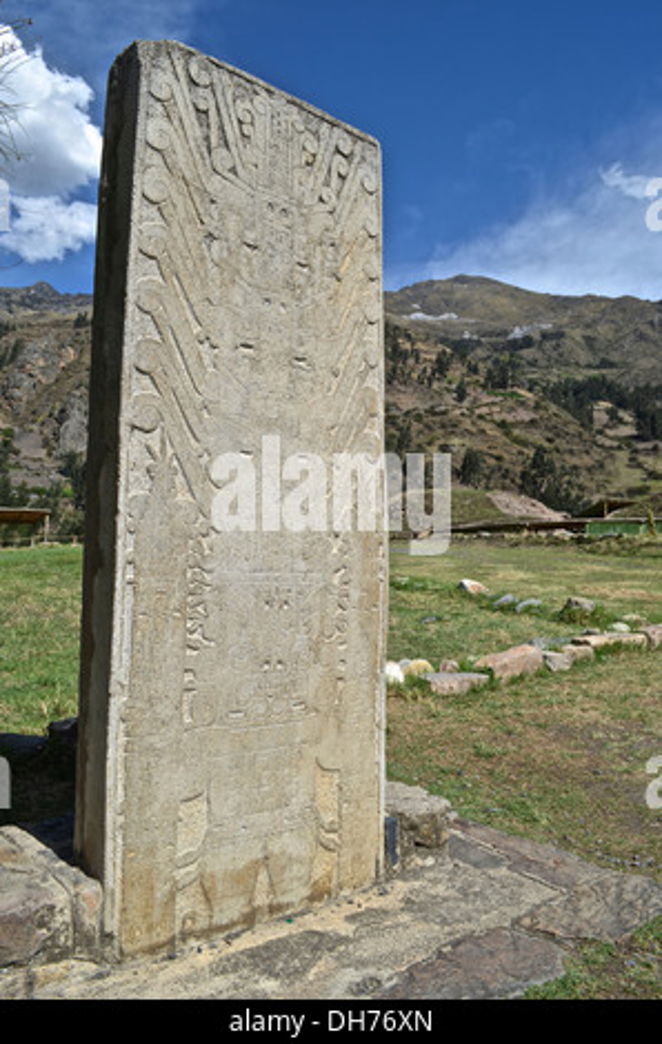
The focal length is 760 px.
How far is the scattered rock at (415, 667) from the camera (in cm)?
826.6
